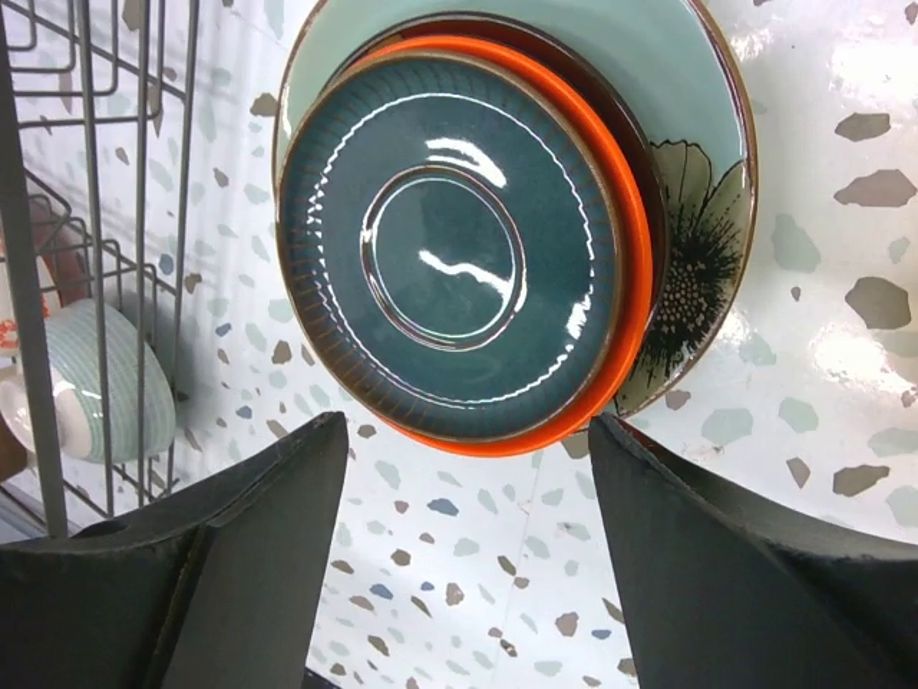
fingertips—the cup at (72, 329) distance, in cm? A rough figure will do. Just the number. 29
